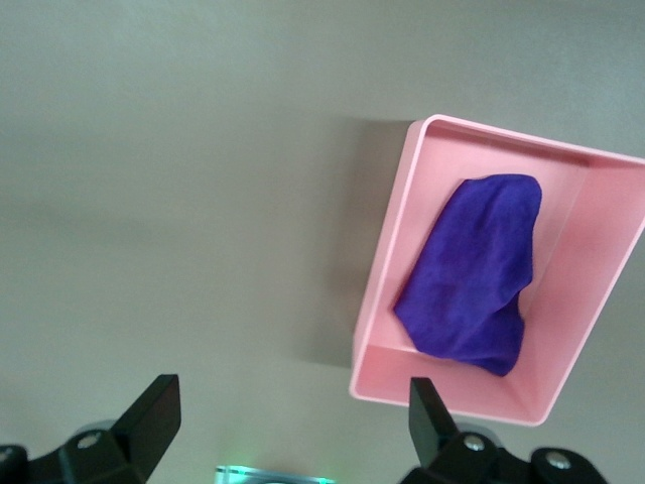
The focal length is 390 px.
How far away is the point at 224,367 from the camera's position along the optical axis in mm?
560

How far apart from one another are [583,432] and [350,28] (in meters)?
0.67

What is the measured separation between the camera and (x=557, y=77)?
0.42 meters

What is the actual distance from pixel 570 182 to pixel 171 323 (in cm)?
54.1

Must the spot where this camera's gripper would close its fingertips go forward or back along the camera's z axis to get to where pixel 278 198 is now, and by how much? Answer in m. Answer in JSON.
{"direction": "forward", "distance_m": 0.307}

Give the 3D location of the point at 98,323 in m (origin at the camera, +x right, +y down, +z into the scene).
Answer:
(-0.313, 0.110, 0.534)

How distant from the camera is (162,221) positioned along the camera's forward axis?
48.0 centimetres

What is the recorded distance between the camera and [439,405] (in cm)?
12.6

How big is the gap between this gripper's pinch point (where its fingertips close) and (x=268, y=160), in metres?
0.34

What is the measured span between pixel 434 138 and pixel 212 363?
1.394 feet

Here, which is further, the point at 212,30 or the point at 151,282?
the point at 151,282

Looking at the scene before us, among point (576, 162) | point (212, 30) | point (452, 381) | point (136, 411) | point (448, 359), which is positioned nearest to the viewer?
point (136, 411)

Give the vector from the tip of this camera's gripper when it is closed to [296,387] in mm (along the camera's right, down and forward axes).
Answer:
(-31, 152, 409)

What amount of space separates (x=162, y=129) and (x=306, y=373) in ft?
1.23

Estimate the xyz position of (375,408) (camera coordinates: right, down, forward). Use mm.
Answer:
(76, 250, 587)

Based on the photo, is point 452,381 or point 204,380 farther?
point 204,380

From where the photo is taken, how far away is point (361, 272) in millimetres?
508

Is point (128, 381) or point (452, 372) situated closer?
point (452, 372)

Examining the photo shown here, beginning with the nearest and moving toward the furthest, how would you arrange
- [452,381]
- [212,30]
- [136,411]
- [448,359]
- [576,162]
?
[136,411]
[212,30]
[576,162]
[452,381]
[448,359]

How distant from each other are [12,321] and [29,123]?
278mm

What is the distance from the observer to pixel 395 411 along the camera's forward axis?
590 mm

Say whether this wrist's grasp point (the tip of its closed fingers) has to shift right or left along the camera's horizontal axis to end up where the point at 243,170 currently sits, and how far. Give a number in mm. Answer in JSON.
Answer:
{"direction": "left", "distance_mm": 85}

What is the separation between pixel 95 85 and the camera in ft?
1.40

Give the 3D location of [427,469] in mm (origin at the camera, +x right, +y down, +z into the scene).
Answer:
(24, 52, 89)

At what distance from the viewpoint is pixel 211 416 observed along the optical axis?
0.59 meters

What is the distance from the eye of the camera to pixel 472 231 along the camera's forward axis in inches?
18.70

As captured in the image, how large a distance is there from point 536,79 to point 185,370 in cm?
58.2
